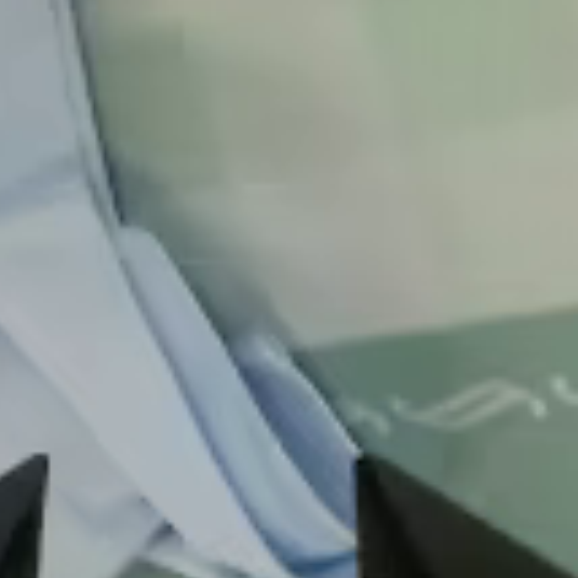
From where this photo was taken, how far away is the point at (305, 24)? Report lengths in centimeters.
26.4 cm
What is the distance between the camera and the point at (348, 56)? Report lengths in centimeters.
26.2 cm
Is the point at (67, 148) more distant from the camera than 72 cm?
no
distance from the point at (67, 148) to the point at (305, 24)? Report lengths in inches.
2.8 in
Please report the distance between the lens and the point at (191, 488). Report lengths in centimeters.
30.7 cm
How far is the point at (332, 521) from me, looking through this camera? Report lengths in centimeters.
29.8 cm
